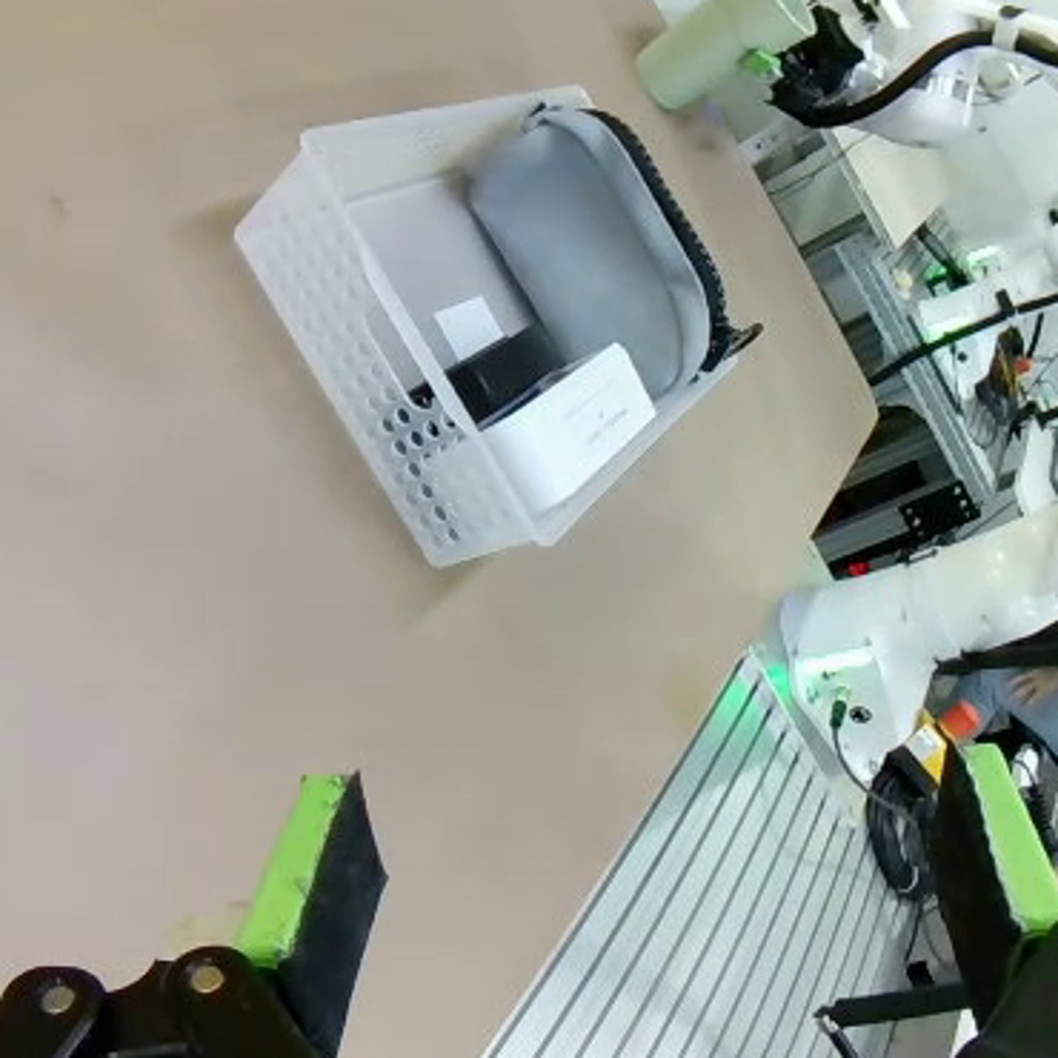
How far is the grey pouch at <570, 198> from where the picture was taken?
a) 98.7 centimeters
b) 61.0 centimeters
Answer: b)
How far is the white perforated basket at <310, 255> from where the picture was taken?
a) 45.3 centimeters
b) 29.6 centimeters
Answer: a)
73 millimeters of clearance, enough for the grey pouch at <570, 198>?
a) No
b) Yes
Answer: a)
